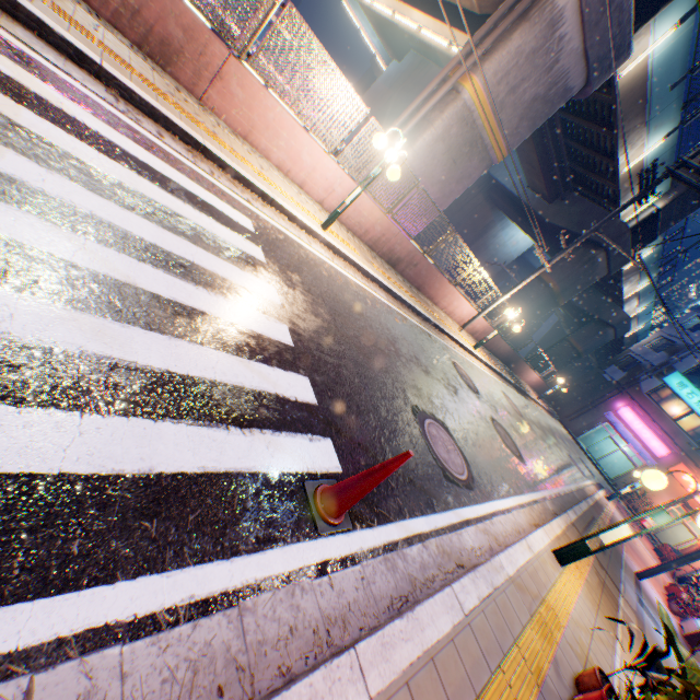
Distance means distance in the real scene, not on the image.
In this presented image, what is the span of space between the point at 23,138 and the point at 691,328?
43.8 m

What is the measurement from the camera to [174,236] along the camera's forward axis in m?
3.50

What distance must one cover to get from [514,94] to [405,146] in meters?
3.41

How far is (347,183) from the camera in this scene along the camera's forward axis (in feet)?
28.8

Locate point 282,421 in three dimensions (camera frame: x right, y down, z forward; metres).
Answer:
(-0.57, 0.61, 2.97)

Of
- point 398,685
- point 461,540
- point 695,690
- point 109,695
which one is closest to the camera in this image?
point 109,695

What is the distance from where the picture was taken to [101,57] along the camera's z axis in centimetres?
440

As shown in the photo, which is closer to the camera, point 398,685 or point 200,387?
point 398,685

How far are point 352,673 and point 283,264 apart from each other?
4.67 metres

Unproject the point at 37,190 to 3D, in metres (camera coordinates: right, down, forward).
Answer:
(-2.26, -1.15, 2.54)

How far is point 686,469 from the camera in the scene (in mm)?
27906

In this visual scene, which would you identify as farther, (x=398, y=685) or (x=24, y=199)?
(x=24, y=199)

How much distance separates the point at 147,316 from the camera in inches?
101

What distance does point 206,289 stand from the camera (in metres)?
3.35

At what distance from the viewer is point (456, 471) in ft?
17.3

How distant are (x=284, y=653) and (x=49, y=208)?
324 centimetres

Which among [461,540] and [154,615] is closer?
[154,615]

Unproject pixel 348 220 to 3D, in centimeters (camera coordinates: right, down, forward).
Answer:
(-5, -357, 963)

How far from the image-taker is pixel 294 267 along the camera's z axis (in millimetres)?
5535

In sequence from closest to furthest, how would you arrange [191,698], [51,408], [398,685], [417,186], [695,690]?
[191,698] < [51,408] < [398,685] < [695,690] < [417,186]

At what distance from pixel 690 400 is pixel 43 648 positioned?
131 ft

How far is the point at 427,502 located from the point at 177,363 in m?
3.05

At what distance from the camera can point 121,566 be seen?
1.54 metres
